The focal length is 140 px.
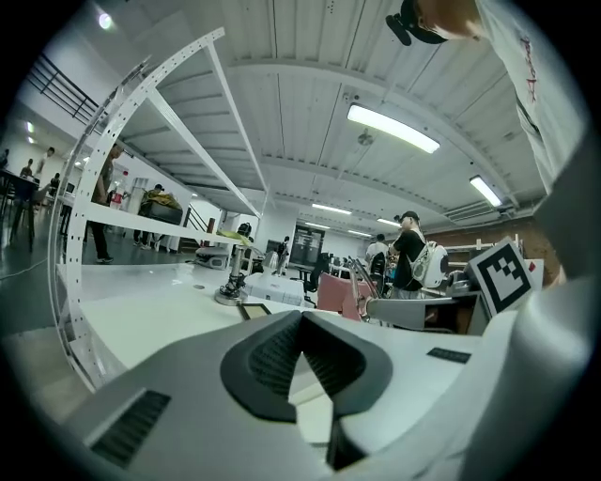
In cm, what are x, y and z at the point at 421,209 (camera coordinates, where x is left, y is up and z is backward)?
(-358.7, 83.3, -338.5)

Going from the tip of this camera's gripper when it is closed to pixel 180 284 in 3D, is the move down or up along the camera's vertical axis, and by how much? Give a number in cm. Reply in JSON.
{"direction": "down", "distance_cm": 16.6}

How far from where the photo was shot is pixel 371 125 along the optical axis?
118.6 cm

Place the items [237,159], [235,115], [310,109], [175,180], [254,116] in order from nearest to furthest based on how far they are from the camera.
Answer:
[235,115]
[175,180]
[237,159]
[310,109]
[254,116]

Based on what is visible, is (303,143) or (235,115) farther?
(303,143)

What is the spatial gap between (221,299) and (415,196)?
4072 mm

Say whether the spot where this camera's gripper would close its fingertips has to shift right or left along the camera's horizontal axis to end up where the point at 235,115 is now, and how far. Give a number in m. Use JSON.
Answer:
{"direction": "left", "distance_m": 0.434}

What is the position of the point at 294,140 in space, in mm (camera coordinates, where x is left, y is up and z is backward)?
(87, 1689, -2162)

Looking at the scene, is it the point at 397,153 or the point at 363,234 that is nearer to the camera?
the point at 397,153

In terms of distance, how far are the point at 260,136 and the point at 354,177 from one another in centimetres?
200.3

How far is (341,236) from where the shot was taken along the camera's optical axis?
4711 millimetres

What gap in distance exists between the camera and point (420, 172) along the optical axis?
2050 mm

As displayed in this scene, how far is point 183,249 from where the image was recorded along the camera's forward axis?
3.318 metres

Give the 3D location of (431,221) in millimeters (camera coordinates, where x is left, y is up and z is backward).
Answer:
(-4561, 585, -3836)

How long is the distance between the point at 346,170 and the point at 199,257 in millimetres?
2971

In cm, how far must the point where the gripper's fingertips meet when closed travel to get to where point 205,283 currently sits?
77.0

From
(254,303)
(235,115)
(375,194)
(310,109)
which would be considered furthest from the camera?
(375,194)

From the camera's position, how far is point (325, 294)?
1576 millimetres

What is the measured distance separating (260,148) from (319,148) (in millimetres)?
1159

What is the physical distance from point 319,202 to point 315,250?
161.2 centimetres

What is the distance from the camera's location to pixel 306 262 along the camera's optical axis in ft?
15.585

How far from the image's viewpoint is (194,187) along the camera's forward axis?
111.5cm

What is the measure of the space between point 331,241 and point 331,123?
354.2 centimetres

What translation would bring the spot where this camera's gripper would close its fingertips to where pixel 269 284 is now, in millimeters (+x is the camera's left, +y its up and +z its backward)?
(317, -415, -1273)

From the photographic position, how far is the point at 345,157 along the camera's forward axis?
233.5 centimetres

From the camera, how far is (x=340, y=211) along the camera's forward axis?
4.118 metres
